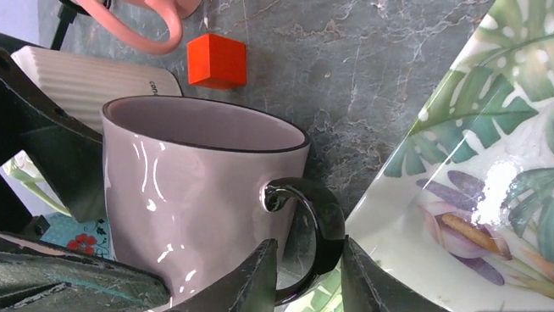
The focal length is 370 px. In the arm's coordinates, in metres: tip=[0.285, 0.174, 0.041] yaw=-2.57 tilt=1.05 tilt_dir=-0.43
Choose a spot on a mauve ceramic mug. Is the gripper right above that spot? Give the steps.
Mauve ceramic mug: at (204, 157)
Where the gripper would land: (353, 237)
Error right in the image ~ -0.013 m
Error up in the image ~ 0.035 m
Image right, in the arm's axes = (cos(yaw), sin(yaw)) = (cos(-2.57), sin(-2.57)) = (-0.841, -0.541)
Image up, in the arm's axes = (-sin(yaw), cos(yaw)) = (0.541, -0.841)
Move = error right * image right + error up * image up = -0.013 * (-0.841, -0.541) + 0.035 * (0.541, -0.841) = (0.030, -0.022) m
Goal = tip + move = (0.285, 0.174) + (0.030, -0.022) = (0.315, 0.152) m
Distance to move = sqrt(0.030**2 + (-0.022)**2) = 0.037 m
Lined up (within 0.02 m)? 0.037 >= 0.02, so no
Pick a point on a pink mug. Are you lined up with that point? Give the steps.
Pink mug: at (130, 36)
Where the gripper would land: (353, 237)
Error right in the image ~ -0.137 m
Error up in the image ~ 0.116 m
Image right, in the arm's axes = (cos(yaw), sin(yaw)) = (cos(-2.57), sin(-2.57)) = (-0.841, -0.541)
Image up, in the arm's axes = (-sin(yaw), cos(yaw)) = (0.541, -0.841)
Move = error right * image right + error up * image up = -0.137 * (-0.841, -0.541) + 0.116 * (0.541, -0.841) = (0.178, -0.023) m
Goal = tip + move = (0.285, 0.174) + (0.178, -0.023) = (0.463, 0.151) m
Distance to move = sqrt(0.178**2 + (-0.023)**2) = 0.179 m
Lined up (within 0.02 m)? 0.179 >= 0.02, so no
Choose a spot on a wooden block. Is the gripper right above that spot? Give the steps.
Wooden block: at (214, 52)
Where the gripper would land: (353, 237)
Error right in the image ~ -0.085 m
Error up in the image ~ 0.100 m
Image right, in the arm's axes = (cos(yaw), sin(yaw)) = (cos(-2.57), sin(-2.57)) = (-0.841, -0.541)
Image up, in the arm's axes = (-sin(yaw), cos(yaw)) = (0.541, -0.841)
Move = error right * image right + error up * image up = -0.085 * (-0.841, -0.541) + 0.100 * (0.541, -0.841) = (0.126, -0.038) m
Goal = tip + move = (0.285, 0.174) + (0.126, -0.038) = (0.411, 0.136) m
Distance to move = sqrt(0.126**2 + (-0.038)**2) = 0.132 m
Lined up (within 0.02 m)? 0.132 >= 0.02, so no
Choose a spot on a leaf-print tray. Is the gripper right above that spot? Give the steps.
Leaf-print tray: at (512, 218)
Where the gripper would land: (353, 237)
Error right in the image ~ 0.069 m
Error up in the image ~ 0.014 m
Image right, in the arm's axes = (cos(yaw), sin(yaw)) = (cos(-2.57), sin(-2.57)) = (-0.841, -0.541)
Image up, in the arm's axes = (-sin(yaw), cos(yaw)) = (0.541, -0.841)
Move = error right * image right + error up * image up = 0.069 * (-0.841, -0.541) + 0.014 * (0.541, -0.841) = (-0.050, -0.049) m
Goal = tip + move = (0.285, 0.174) + (-0.050, -0.049) = (0.235, 0.125) m
Distance to move = sqrt((-0.050)**2 + (-0.049)**2) = 0.070 m
Lined up (within 0.02 m)? 0.070 >= 0.02, so no
